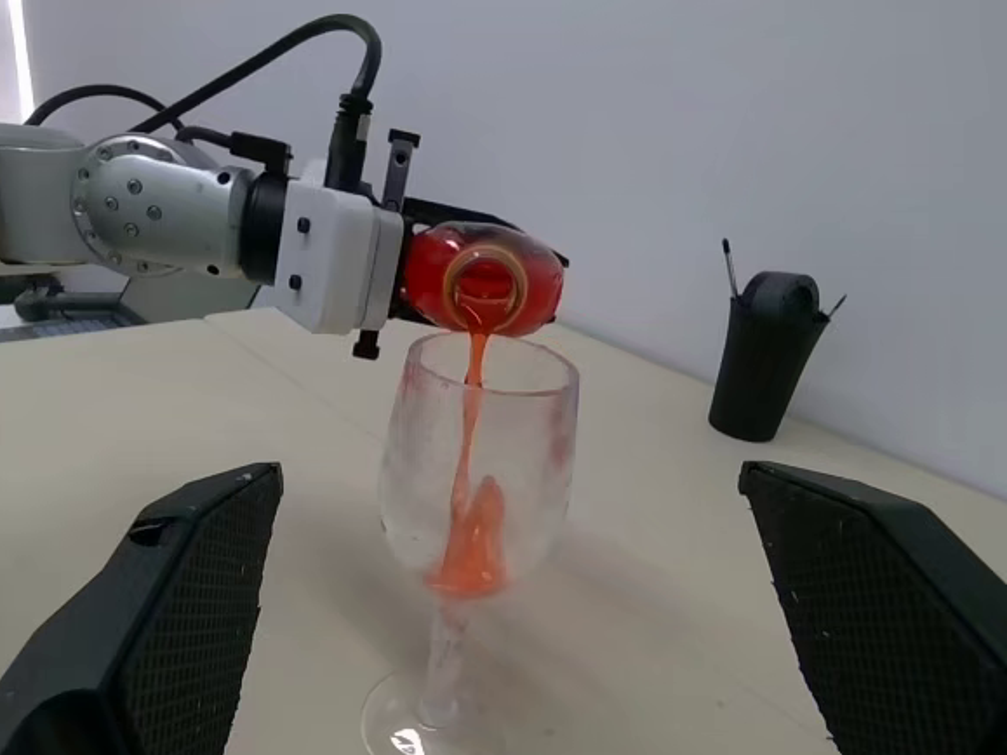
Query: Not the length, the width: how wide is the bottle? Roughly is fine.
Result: Maybe 4 centimetres.
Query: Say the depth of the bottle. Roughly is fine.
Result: 25 centimetres, roughly.
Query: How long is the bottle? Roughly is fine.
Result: Roughly 6 centimetres.
